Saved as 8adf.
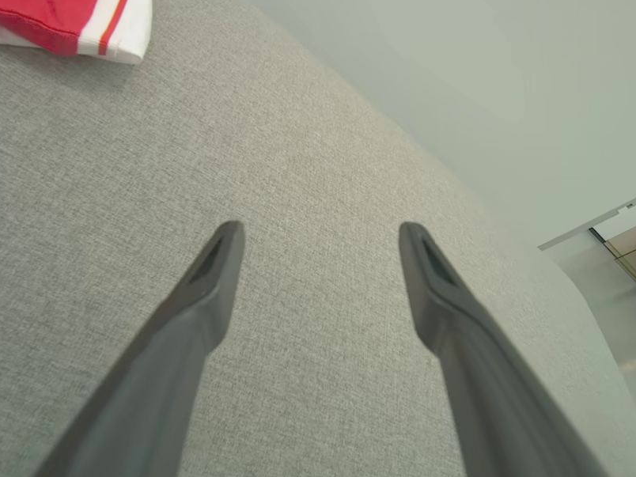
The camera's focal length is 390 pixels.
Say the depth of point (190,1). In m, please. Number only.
0.291
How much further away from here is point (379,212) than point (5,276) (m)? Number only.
0.165
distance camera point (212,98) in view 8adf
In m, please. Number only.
0.242
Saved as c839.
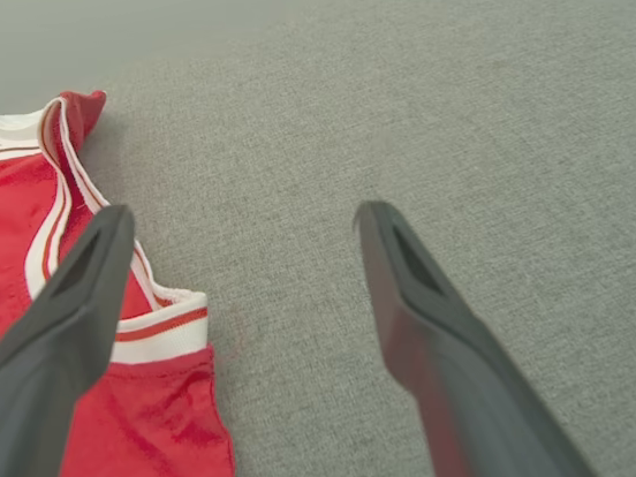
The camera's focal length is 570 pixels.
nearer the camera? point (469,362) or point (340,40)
point (469,362)
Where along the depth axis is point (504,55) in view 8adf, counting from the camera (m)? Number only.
0.678
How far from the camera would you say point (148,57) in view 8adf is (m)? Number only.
0.224
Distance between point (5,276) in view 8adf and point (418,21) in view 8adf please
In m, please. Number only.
0.708
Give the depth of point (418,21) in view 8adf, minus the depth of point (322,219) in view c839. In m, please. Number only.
0.400
